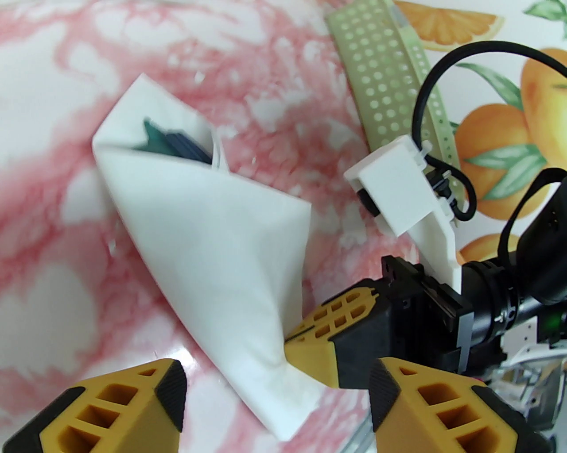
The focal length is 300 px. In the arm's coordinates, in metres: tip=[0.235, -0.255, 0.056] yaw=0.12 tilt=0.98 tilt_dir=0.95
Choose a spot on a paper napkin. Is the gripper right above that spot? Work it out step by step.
Paper napkin: pixel (212, 248)
Going straight down, the gripper lands at: (179, 340)
Gap right in the picture ≈ 0.013 m
Gap up in the picture ≈ 0.044 m
Picture right, in the arm's axes = (cos(yaw), sin(yaw)) = (cos(0.12), sin(0.12)) = (0.993, 0.120)
Picture up, in the arm's axes = (-sin(yaw), cos(yaw)) = (-0.120, 0.993)
Move = gap right × picture right + gap up × picture up = 0.013 × (0.993, 0.120) + 0.044 × (-0.120, 0.993) = (0.008, 0.045) m
New position = tip + move = (0.235, -0.255) + (0.008, 0.045) = (0.243, -0.210) m
Distance to move = √(0.008² + 0.045²) = 0.046 m
Lined up (within 0.02 m)? 0.046 ≥ 0.02, so no
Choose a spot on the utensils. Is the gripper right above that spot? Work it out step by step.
Utensils: pixel (176, 143)
Going straight down, the gripper lands at: (179, 340)
Gap right in the picture ≈ -0.008 m
Gap up in the picture ≈ 0.093 m
Picture right, in the arm's axes = (cos(yaw), sin(yaw)) = (cos(0.12), sin(0.12)) = (0.993, 0.120)
Picture up, in the arm's axes = (-sin(yaw), cos(yaw)) = (-0.120, 0.993)
Move = gap right × picture right + gap up × picture up = -0.008 × (0.993, 0.120) + 0.093 × (-0.120, 0.993) = (-0.019, 0.091) m
New position = tip + move = (0.235, -0.255) + (-0.019, 0.091) = (0.216, -0.164) m
Distance to move = √((-0.019)² + 0.091²) = 0.093 m
Lined up (within 0.02 m)? 0.093 ≥ 0.02, so no
